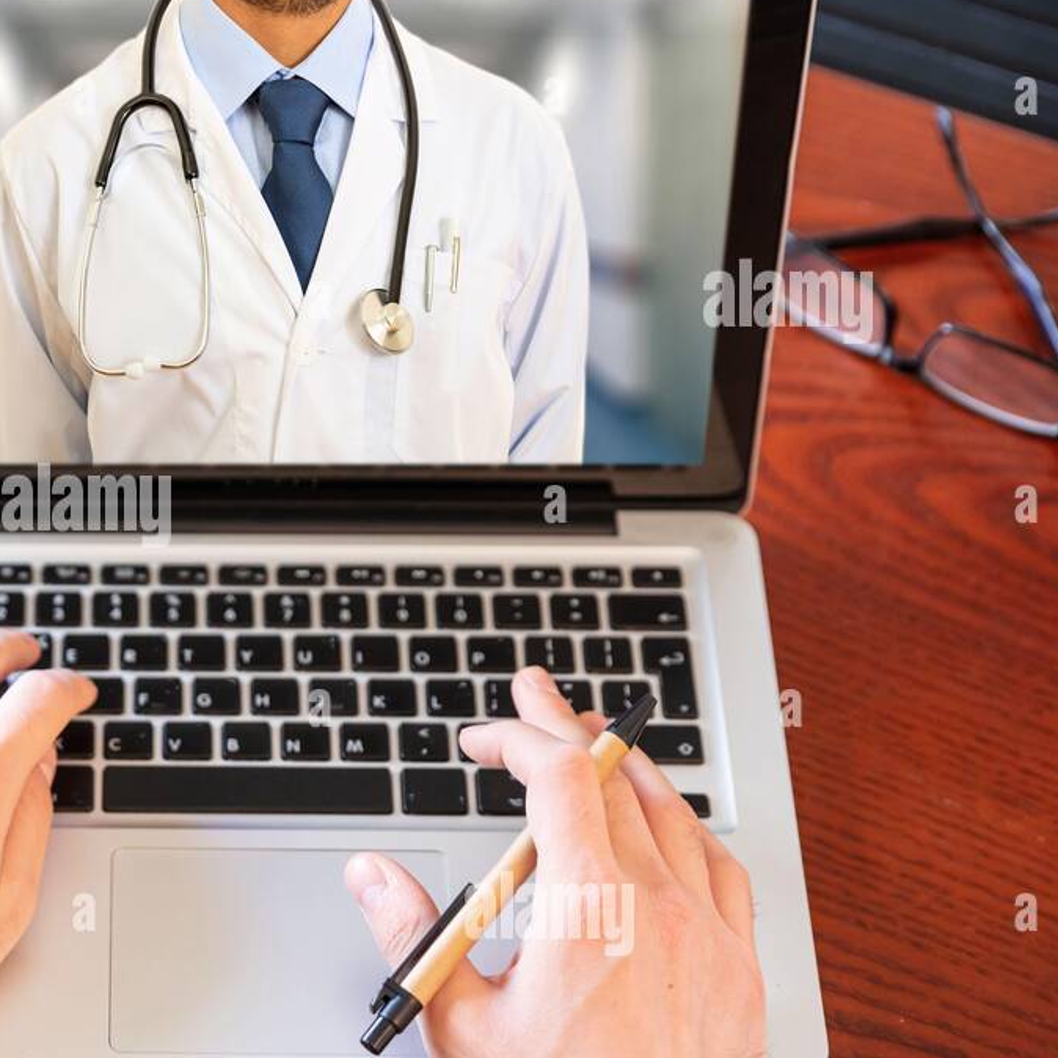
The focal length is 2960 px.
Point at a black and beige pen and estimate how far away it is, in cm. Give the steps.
Position in the image: (481, 903)
Edge pixels: (363, 1043), (652, 696)
Apparent size = sqrt((652 - 363)^2 + (1043 - 696)^2) = 452 px
Real size: about 13.4 cm
Depth = focal length * real size / apparent size = 2960 * 13.4 / 452 = 87.8 cm
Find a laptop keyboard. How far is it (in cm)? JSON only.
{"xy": [311, 672], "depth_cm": 95.5}
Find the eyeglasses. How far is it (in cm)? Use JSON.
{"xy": [952, 344], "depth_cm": 105.7}
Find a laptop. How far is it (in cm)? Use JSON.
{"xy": [291, 432], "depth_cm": 97.4}
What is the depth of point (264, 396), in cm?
96.8
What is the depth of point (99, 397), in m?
0.970
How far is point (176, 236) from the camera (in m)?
0.950
